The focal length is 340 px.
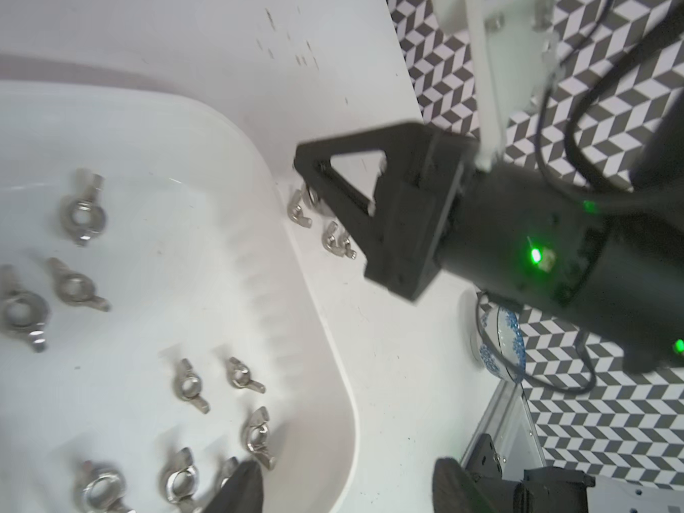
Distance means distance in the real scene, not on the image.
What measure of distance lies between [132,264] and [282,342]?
108mm

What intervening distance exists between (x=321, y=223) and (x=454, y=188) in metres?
0.207

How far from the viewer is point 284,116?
32.2 centimetres

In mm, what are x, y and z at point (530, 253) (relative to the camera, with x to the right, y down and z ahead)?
(77, -1, 144)

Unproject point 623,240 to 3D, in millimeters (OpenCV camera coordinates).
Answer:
(104, -5, 132)

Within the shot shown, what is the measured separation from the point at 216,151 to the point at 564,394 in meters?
0.662

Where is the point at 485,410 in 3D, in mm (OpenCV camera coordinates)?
(214, 218, 519)

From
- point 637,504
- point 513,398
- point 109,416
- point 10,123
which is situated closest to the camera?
point 10,123

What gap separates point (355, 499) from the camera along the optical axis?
29.3cm

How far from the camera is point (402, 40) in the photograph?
0.595 meters

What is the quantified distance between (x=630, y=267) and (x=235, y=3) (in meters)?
0.342

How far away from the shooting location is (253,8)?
1.054ft

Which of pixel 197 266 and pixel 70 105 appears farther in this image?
pixel 197 266

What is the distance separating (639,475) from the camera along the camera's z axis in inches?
22.30

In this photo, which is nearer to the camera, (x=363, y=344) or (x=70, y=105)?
(x=70, y=105)

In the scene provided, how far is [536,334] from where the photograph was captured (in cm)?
60.6

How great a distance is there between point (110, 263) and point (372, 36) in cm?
44.7

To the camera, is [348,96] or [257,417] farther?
[348,96]

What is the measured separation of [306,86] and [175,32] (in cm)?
13.7

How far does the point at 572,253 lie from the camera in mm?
139

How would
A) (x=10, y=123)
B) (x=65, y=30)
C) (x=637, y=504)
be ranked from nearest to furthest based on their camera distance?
1. (x=10, y=123)
2. (x=65, y=30)
3. (x=637, y=504)

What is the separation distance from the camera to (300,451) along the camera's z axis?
230 mm

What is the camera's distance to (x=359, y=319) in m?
0.348
